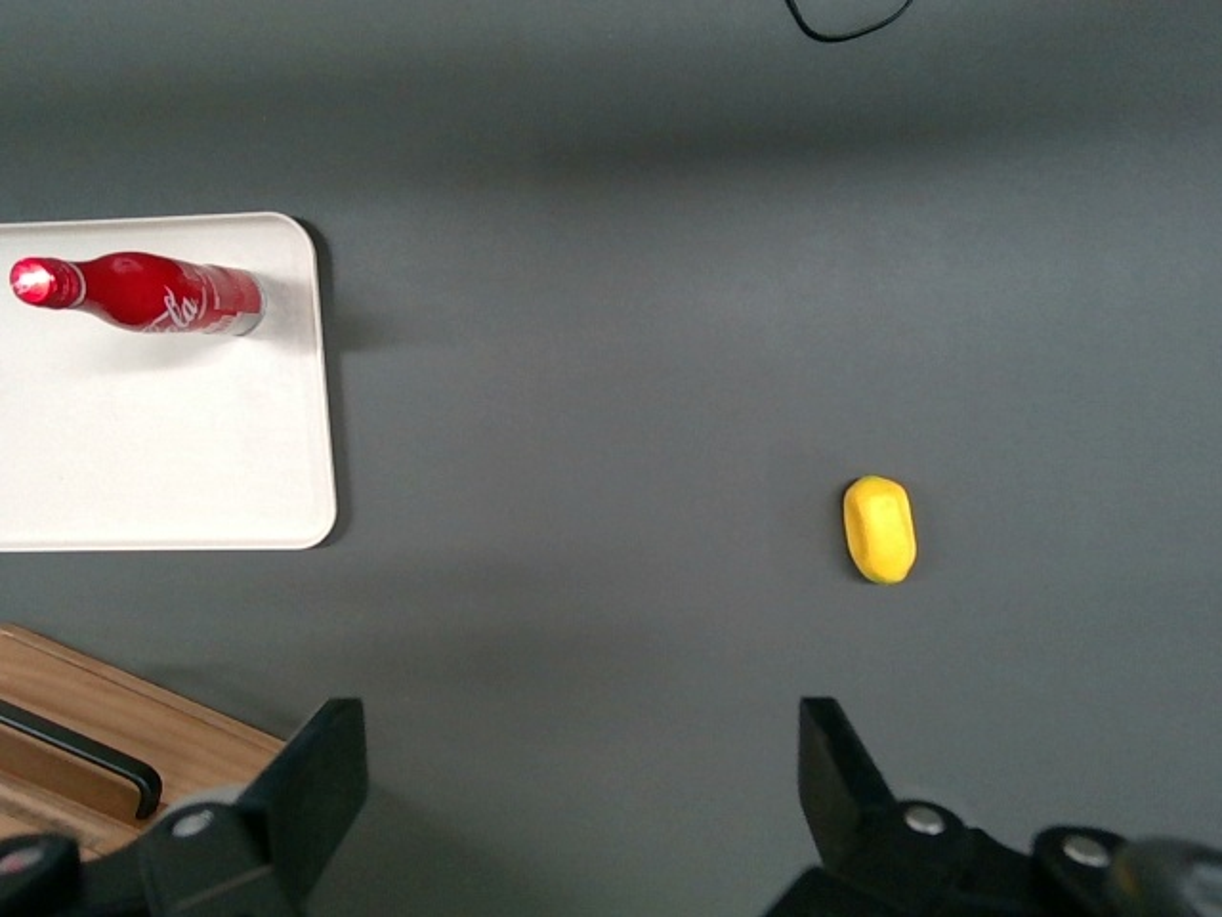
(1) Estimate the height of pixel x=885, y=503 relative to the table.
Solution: about 40 mm
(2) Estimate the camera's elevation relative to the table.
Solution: about 570 mm
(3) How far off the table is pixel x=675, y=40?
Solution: about 0 mm
